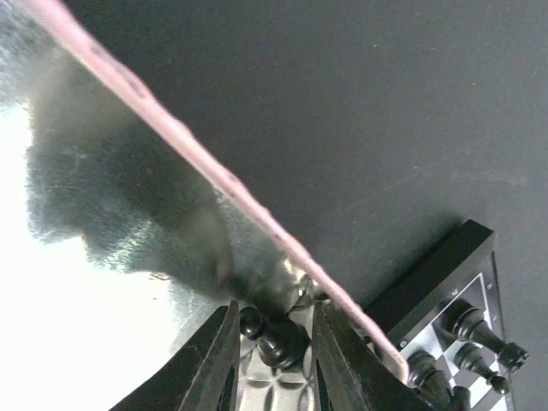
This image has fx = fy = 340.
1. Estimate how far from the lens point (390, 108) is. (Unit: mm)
110
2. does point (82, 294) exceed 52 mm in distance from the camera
yep
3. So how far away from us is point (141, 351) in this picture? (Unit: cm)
10.1
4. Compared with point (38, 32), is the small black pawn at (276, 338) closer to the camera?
nope
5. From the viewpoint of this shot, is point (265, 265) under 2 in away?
nope
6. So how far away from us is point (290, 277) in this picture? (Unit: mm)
117
